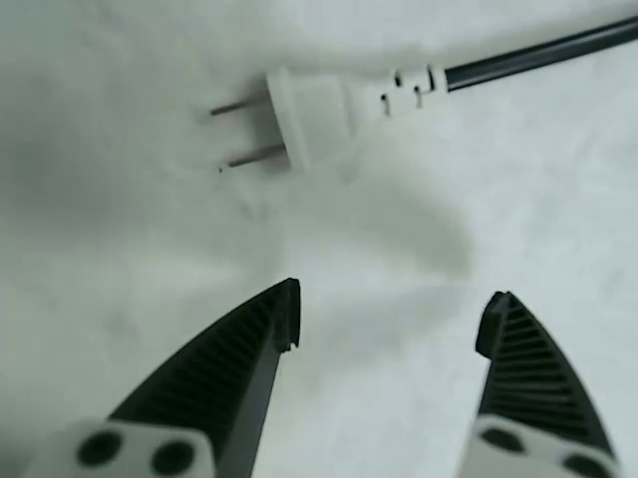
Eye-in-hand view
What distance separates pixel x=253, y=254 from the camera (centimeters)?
Roughly 13.4 centimeters.
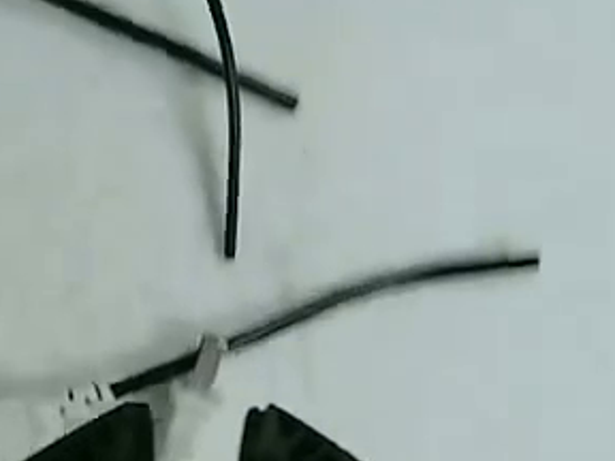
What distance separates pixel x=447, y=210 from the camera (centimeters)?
Roughly 29.9 centimeters.
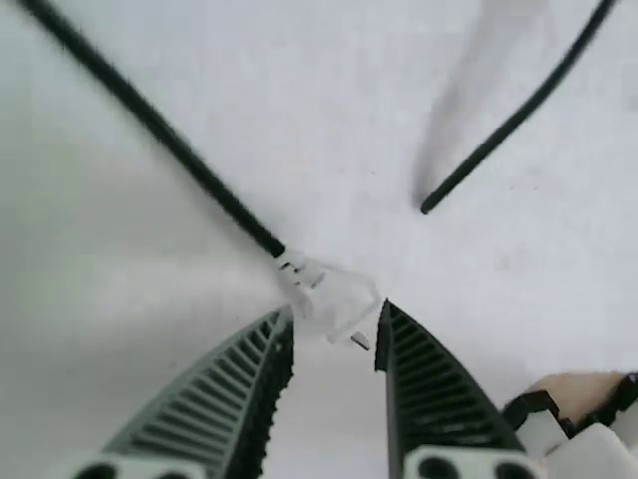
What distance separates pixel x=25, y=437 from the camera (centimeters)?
Roughly 18.9 centimeters.
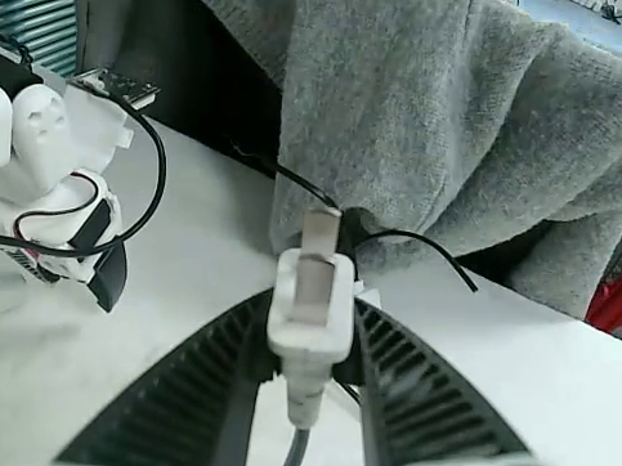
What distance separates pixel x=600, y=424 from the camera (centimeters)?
Roughly 46.3 centimeters.
